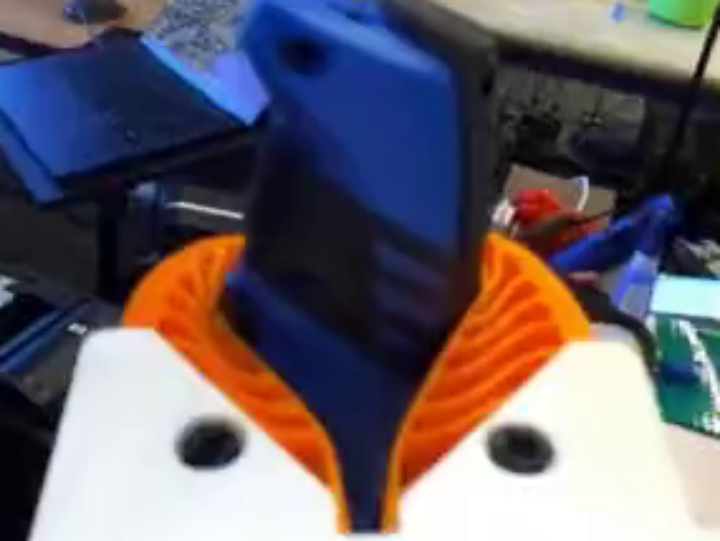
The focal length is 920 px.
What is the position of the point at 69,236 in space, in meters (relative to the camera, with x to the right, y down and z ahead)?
(-0.813, -0.097, 2.569)

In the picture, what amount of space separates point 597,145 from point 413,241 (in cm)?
313.8

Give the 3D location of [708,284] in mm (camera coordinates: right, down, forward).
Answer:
(375, 14, 1011)

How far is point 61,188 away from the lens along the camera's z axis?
953 mm

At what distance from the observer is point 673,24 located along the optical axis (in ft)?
7.885

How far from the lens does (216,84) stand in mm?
1130

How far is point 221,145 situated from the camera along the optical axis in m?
1.059

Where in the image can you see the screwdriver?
(365, 213)

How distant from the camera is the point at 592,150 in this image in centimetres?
311.1

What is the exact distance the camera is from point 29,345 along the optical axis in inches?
15.33

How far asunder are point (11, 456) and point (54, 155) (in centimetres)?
64.7

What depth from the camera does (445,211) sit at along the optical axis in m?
0.153

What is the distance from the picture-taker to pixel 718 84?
2062mm
